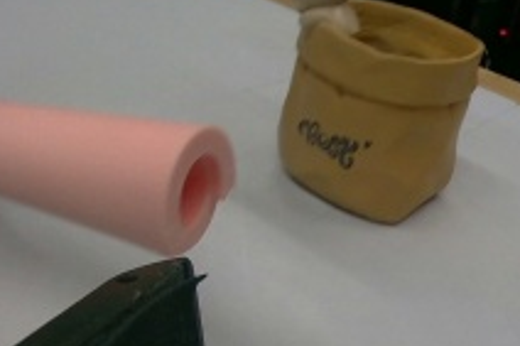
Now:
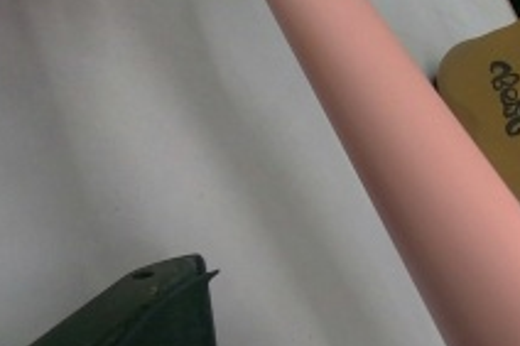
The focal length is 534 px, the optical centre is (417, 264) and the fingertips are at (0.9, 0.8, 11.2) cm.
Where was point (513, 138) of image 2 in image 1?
[352, 168]
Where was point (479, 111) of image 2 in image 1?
[317, 169]
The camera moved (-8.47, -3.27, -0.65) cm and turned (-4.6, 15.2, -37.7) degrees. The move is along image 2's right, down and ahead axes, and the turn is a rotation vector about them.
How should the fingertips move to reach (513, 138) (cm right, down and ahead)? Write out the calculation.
Same point in image 1: (352, 168)
Lens distortion: small
Without the rotation = (352, 168) rotated by (4.6, -15.2, 37.7) degrees = (302, 51)
Shift in x = 302 - 513 = -211 px
Pixels from centre = 302 - 417 = -115 px
Depth = (focal length · move right - pixels from centre · move ahead) / shift = (534 · (-8.47) - (-115) · (-0.65)) / (-211) = (-4522.98 - 74.75) / (-211) = -4597.73 / (-211) = 21.8 cm
Right of the camera = (x - centre x) · depth / focal length = (513 - 417) · 21.8 / 534 = 3.9 cm
Down from the camera = (y - centre y) · depth / focal length = (138 - 264) · 21.8 / 534 = -5.1 cm
Offset = (right, down, depth) - fingertips = (3.9, -5.1, 21.8) - (0.9, 0.8, 11.2) = (3.0, -5.9, 10.6) cm
Between the fingers? no
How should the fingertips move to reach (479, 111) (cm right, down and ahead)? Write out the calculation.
Same point in image 1: (317, 169)
Lens distortion: small
Without the rotation = (317, 169) rotated by (4.6, -15.2, 37.7) degrees = (270, 25)
Shift in x = 270 - 479 = -209 px
Pixels from centre = 270 - 417 = -147 px
Depth = (focal length · move right - pixels from centre · move ahead) / shift = (534 · (-8.47) - (-147) · (-0.65)) / (-209) = (-4522.98 - 95.55) / (-209) = -4618.53 / (-209) = 22.1 cm
Right of the camera = (x - centre x) · depth / focal length = (479 - 417) · 22.1 / 534 = 2.6 cm
Down from the camera = (y - centre y) · depth / focal length = (111 - 264) · 22.1 / 534 = -6.3 cm
Offset = (right, down, depth) - fingertips = (2.6, -6.3, 22.1) - (0.9, 0.8, 11.2) = (1.7, -7.1, 10.9) cm
Between the fingers? no
